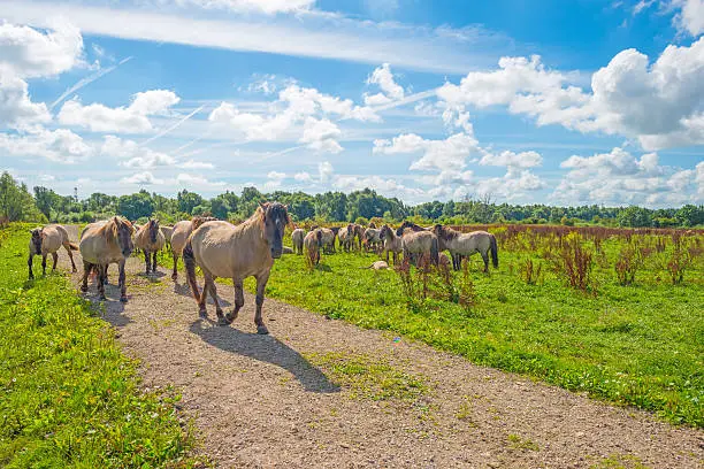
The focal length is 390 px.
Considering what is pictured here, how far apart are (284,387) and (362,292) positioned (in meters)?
6.96

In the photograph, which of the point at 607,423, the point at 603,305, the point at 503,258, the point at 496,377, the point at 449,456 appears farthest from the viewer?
the point at 503,258

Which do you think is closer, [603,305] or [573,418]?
[573,418]

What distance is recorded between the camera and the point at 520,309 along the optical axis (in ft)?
36.3

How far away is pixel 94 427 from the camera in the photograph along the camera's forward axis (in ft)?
14.8

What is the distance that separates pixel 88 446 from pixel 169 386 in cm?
144

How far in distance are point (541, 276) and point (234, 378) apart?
13807mm

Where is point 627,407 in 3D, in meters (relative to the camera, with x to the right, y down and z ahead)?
(3.92, 2.46, 5.58)

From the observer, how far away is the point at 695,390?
5992mm

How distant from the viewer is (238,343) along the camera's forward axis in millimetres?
7512

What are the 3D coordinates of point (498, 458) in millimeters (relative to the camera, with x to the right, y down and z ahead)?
(1595, 2434, 4270)

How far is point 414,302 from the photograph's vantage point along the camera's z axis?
35.9 ft

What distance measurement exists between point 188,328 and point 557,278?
13.4 m

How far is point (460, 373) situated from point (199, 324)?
18.3ft

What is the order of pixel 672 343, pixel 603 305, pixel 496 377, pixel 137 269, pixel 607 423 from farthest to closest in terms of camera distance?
1. pixel 137 269
2. pixel 603 305
3. pixel 672 343
4. pixel 496 377
5. pixel 607 423

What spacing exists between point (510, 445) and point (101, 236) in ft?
36.1

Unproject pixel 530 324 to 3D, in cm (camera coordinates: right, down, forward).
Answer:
(444, 224, 974)

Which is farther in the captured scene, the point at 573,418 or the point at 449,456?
the point at 573,418

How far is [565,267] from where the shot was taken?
16.5 metres

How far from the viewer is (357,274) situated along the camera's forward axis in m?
16.3

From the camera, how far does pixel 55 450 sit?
4.08 metres

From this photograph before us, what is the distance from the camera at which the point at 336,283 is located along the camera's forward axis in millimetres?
14023

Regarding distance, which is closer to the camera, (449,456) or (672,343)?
(449,456)
